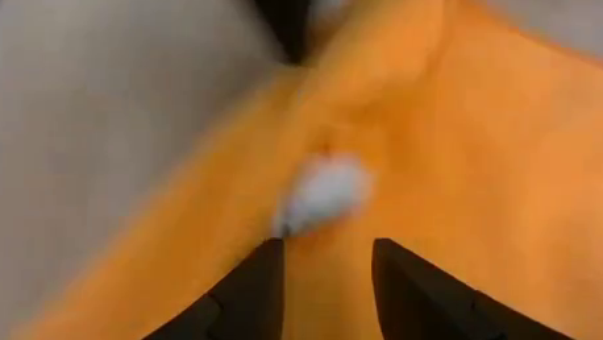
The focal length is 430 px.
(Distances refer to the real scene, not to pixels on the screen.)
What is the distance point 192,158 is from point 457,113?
0.104 m

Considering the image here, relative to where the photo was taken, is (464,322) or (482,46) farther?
(482,46)

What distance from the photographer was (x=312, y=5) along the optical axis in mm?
172

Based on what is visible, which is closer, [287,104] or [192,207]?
[192,207]

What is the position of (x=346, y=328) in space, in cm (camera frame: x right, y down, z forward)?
(1.3, 4.7, 12.6)

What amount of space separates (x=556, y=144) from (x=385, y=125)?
0.209ft

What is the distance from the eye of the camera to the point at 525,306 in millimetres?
130

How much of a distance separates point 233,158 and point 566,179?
0.394ft

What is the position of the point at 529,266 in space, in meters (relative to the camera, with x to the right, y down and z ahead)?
(0.073, 0.031, 0.137)

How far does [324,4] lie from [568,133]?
4.65 inches

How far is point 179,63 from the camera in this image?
0.186 meters

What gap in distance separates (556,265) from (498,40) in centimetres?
10.3

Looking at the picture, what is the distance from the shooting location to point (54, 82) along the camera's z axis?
0.181 metres

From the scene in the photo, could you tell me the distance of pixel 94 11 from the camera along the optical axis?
0.673ft

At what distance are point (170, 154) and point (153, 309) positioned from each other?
0.058 metres

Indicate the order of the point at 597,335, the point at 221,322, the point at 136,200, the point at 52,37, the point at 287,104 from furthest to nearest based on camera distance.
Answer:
1. the point at 52,37
2. the point at 287,104
3. the point at 136,200
4. the point at 597,335
5. the point at 221,322

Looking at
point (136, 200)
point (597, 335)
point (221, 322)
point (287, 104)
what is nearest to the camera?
point (221, 322)

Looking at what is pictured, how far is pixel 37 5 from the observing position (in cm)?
20.8

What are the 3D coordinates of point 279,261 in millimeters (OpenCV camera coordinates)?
(-5, 20, 91)

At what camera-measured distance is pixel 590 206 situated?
14.8cm

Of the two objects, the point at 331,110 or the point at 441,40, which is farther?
the point at 441,40

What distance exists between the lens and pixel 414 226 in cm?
14.7

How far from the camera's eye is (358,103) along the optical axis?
16.8 cm
